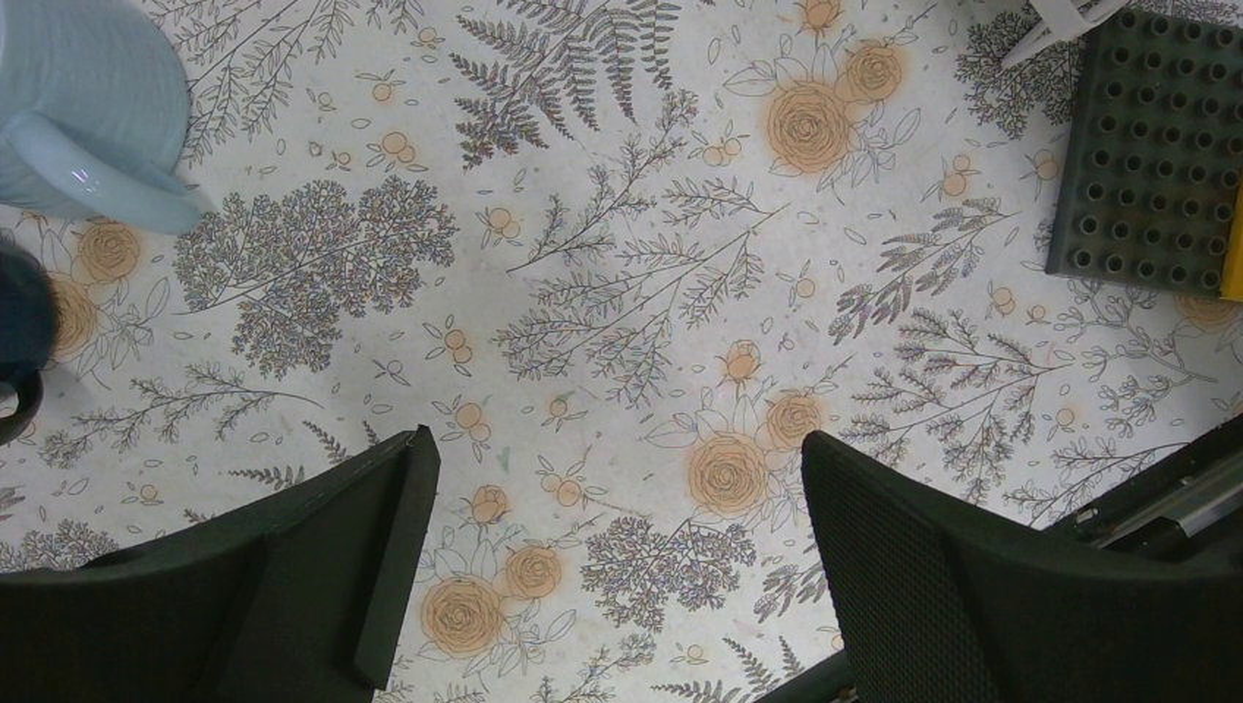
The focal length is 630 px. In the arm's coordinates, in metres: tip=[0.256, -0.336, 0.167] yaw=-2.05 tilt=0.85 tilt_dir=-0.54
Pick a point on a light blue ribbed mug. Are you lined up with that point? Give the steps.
Light blue ribbed mug: pixel (93, 73)
Spot straight below the gripper: (598, 388)
Offset right in the picture ≈ -0.192 m
Offset up in the picture ≈ 0.123 m
Picture right, in the arm's axes = (cos(yaw), sin(yaw)) = (cos(-2.05), sin(-2.05)) = (-0.461, -0.887)
Picture up, in the arm's axes = (-sin(yaw), cos(yaw)) = (0.887, -0.461)
Move = offset right * picture right + offset up * picture up = -0.192 * (-0.461, -0.887) + 0.123 * (0.887, -0.461) = (0.198, 0.114) m
New position = tip + move = (0.256, -0.336) + (0.198, 0.114) = (0.454, -0.222) m
Length of the move = sqrt(0.198^2 + 0.114^2) = 0.228 m
Lined up (within 0.02 m)? 0.228 >= 0.02, so no
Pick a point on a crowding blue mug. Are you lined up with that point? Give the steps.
Crowding blue mug: pixel (19, 380)
Spot straight below the gripper: (598, 388)
Offset right in the picture ≈ -0.255 m
Offset up in the picture ≈ 0.005 m
Picture right, in the arm's axes = (cos(yaw), sin(yaw)) = (cos(-2.05), sin(-2.05)) = (-0.461, -0.887)
Picture up, in the arm's axes = (-sin(yaw), cos(yaw)) = (0.887, -0.461)
Move = offset right * picture right + offset up * picture up = -0.255 * (-0.461, -0.887) + 0.005 * (0.887, -0.461) = (0.122, 0.224) m
New position = tip + move = (0.256, -0.336) + (0.122, 0.224) = (0.378, -0.112) m
Length of the move = sqrt(0.122^2 + 0.224^2) = 0.255 m
Lined up (within 0.02 m)? 0.255 >= 0.02, so no
